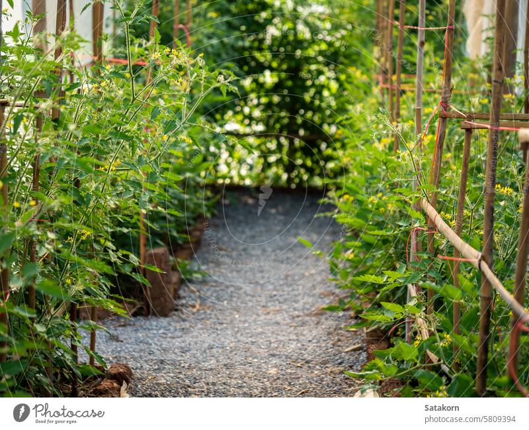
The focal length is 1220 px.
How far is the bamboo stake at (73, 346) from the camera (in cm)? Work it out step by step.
Edges: (73, 303), (73, 396)
True size ≈ 35.4 cm
Size in the image = 396 − 303 = 93 px
Distance = focal length × true size ÷ size in the image = 1220 × 35.4 ÷ 93 = 464.4 cm
